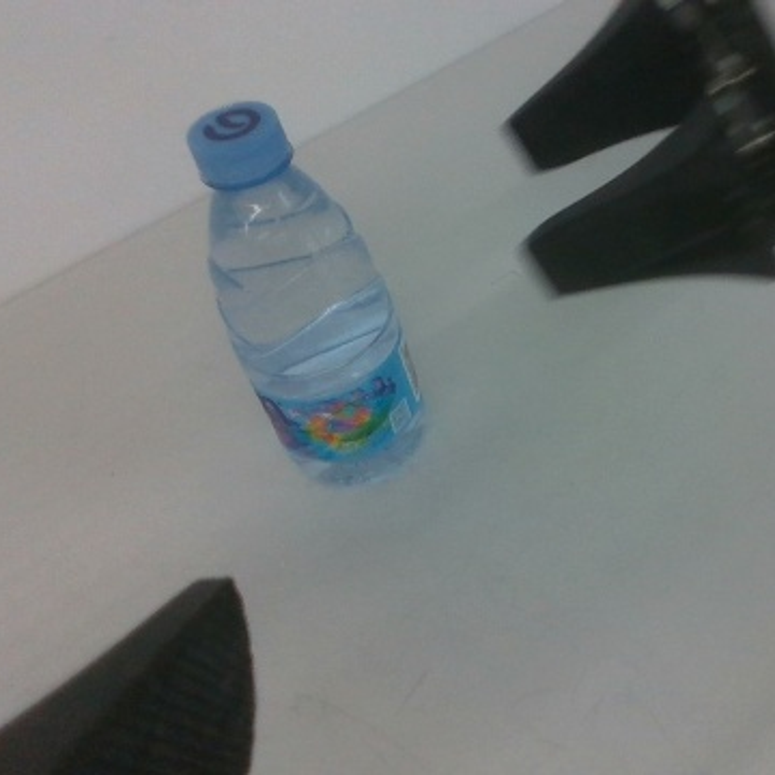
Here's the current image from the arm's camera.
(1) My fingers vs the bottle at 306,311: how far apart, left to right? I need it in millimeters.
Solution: It comes to 83 mm left.
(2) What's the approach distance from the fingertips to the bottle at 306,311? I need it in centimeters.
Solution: The bottle at 306,311: 24.4 cm.
